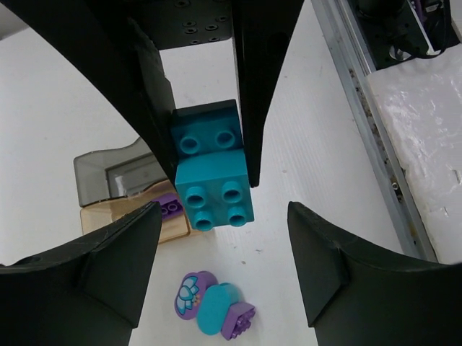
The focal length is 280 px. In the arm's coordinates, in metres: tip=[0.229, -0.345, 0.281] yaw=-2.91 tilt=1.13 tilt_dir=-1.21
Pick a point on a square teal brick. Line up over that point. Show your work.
Square teal brick: pixel (212, 185)
Spot straight below the gripper: (222, 207)
Gap right in the picture: about 0.004 m
Gap up in the picture: about 0.006 m
Picture right, in the arm's axes = (cos(yaw), sin(yaw)) = (cos(-2.91), sin(-2.91)) = (-0.973, -0.230)
Picture up, in the arm's axes = (-sin(yaw), cos(yaw)) = (0.230, -0.973)
Move = gap right * picture right + gap up * picture up = 0.004 * (-0.973, -0.230) + 0.006 * (0.230, -0.973) = (-0.003, -0.007) m
New position = tip + move = (0.229, -0.345) + (-0.003, -0.007) = (0.226, -0.352) m
Distance to move = sqrt((-0.003)^2 + (-0.007)^2) = 0.008 m
Lined up to begin with (within 0.02 m)? 0.008 < 0.02, so yes
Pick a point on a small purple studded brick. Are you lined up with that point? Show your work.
Small purple studded brick: pixel (172, 208)
Spot straight below the gripper: (222, 207)
Gap right in the picture: about -0.152 m
Gap up in the picture: about 0.030 m
Picture right, in the arm's axes = (cos(yaw), sin(yaw)) = (cos(-2.91), sin(-2.91)) = (-0.973, -0.230)
Picture up, in the arm's axes = (-sin(yaw), cos(yaw)) = (0.230, -0.973)
Move = gap right * picture right + gap up * picture up = -0.152 * (-0.973, -0.230) + 0.030 * (0.230, -0.973) = (0.155, 0.006) m
New position = tip + move = (0.229, -0.345) + (0.155, 0.006) = (0.384, -0.339) m
Distance to move = sqrt(0.155^2 + 0.006^2) = 0.155 m
Lined up (within 0.02 m)? 0.155 >= 0.02, so no
